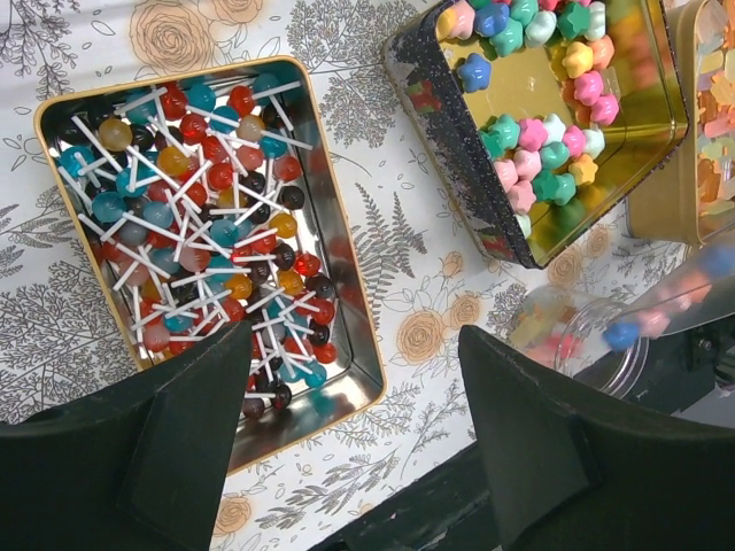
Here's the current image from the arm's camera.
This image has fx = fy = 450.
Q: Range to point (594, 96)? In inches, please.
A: 12.9 in.
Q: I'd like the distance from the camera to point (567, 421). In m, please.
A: About 0.073 m.
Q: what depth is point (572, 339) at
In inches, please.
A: 13.2 in.
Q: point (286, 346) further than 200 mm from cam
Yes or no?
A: Yes
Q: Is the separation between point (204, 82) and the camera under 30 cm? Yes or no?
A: Yes
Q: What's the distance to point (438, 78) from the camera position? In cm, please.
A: The depth is 24.1 cm.
